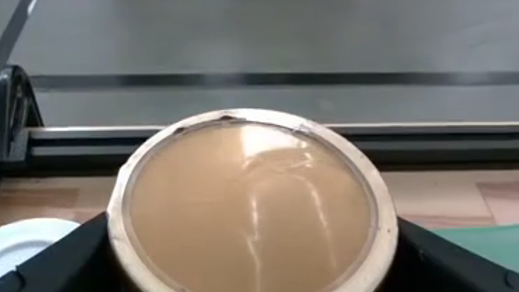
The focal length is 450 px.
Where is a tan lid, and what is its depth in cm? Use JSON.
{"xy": [242, 224], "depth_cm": 8.9}
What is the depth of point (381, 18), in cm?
187.6
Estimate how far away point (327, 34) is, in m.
1.80
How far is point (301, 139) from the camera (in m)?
0.10
